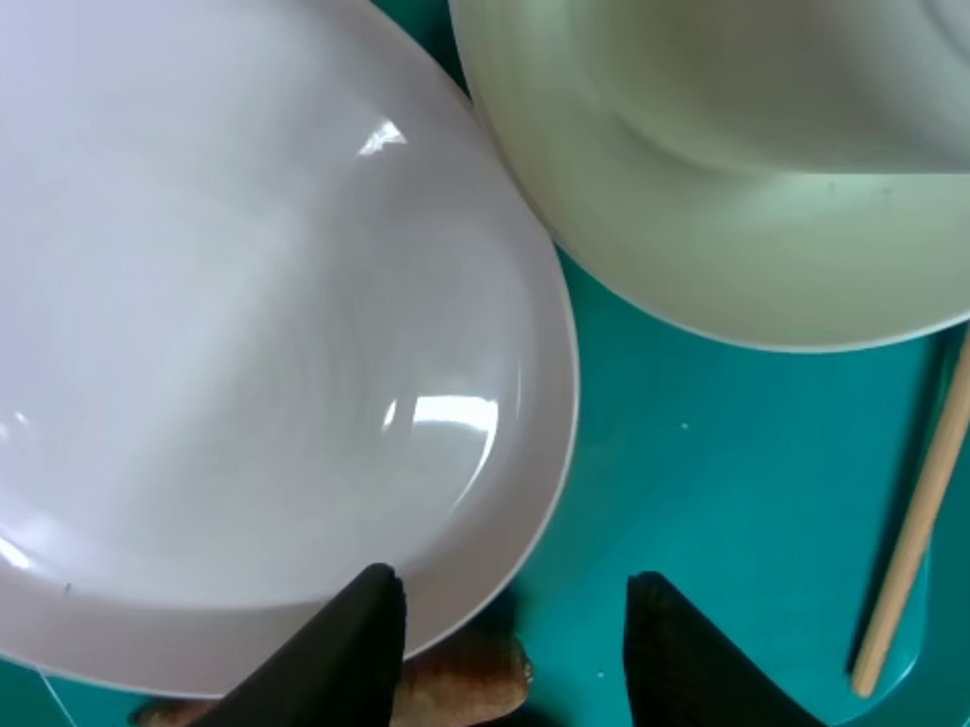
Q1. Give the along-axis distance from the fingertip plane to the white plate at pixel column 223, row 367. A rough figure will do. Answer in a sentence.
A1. The white plate at pixel column 223, row 367 is 7 cm ahead.

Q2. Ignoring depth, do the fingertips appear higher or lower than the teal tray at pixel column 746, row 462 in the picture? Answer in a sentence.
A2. The fingertips are lower in the picture.

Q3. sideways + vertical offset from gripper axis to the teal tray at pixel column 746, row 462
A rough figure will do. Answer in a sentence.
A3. The in-plane displacement from the gripper axis to the teal tray at pixel column 746, row 462 amounts to 6 cm right and 3 cm down.

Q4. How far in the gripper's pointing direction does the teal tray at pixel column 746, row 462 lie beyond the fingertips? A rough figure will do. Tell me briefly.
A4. 8 cm more.

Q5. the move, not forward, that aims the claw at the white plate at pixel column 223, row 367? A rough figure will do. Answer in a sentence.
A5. The move is 7 cm left and 0 cm up.

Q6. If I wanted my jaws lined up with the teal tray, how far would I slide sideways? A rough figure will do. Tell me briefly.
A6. Looks like 6 cm right.

